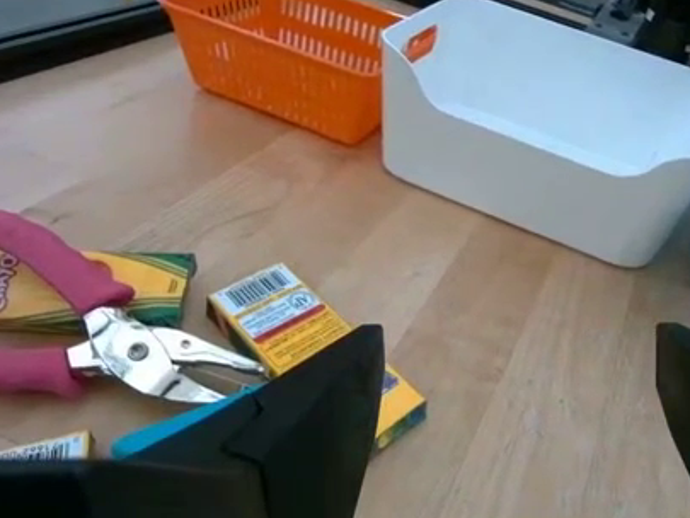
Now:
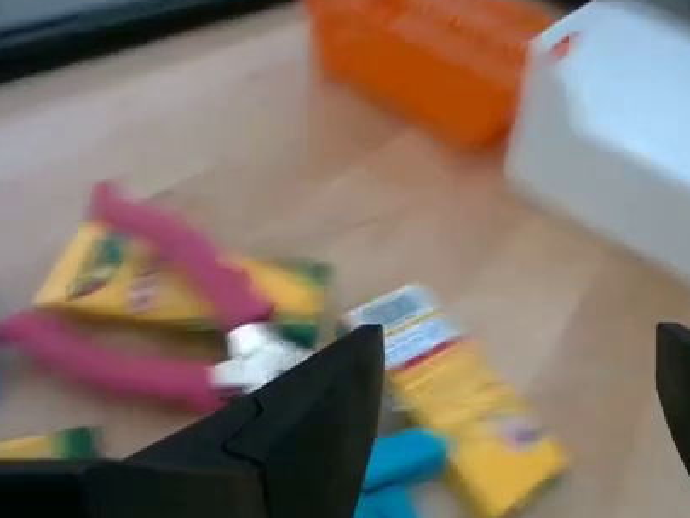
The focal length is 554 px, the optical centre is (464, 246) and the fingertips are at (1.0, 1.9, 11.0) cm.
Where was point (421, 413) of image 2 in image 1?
[281, 373]
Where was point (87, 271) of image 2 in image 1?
out of view
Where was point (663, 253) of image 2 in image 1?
[528, 214]
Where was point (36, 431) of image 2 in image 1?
out of view
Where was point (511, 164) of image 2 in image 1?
[384, 151]
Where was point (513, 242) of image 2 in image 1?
[385, 219]
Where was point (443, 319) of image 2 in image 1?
[310, 291]
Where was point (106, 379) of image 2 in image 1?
out of view
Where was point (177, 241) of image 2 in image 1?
[21, 241]
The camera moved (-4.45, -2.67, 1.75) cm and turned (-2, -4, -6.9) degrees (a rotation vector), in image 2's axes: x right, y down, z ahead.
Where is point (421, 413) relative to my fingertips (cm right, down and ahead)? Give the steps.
In image 1: (281, 373)
Lens distortion: small
With the camera's turn undone = (281, 373) rotated by (2, 4, 6.9) degrees = (312, 330)
Shift in x = 312 - 421 = -109 px
Pixels from centre = 312 - 464 = -152 px
Depth = (focal length · move right - pixels from centre · move ahead) / shift = (554 · (-4.45) - (-152) · 1.75) / (-109) = (-2465.3 - (-266)) / (-109) = -2199.3 / (-109) = 20.2 cm
Right of the camera = (x - centre x) · depth / focal length = (421 - 464) · 20.2 / 554 = -1.6 cm
Down from the camera = (y - centre y) · depth / focal length = (413 - 246) · 20.2 / 554 = 6.1 cm
Offset = (right, down, depth) - fingertips = (-1.6, 6.1, 20.2) - (1.0, 1.9, 11.0) = (-2.6, 4.2, 9.2) cm
If I closed now, would that point be between the fingertips? no
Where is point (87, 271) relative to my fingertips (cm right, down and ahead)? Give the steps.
In image 1: out of view, so can't triangulate
Estimated depth ≈ 19.8 cm
Right of the camera = (x - centre x) · depth / focal length = (87 - 464) · 19.8 / 554 = -13.5 cm
Down from the camera = (y - centre y) · depth / focal length = (271 - 246) · 19.8 / 554 = 0.9 cm
Offset = (right, down, depth) - fingertips = (-13.5, 0.9, 19.8) - (1.0, 1.9, 11.0) = (-14.5, -1.0, 8.8) cm
If I closed now, would that point be between the fingertips? no
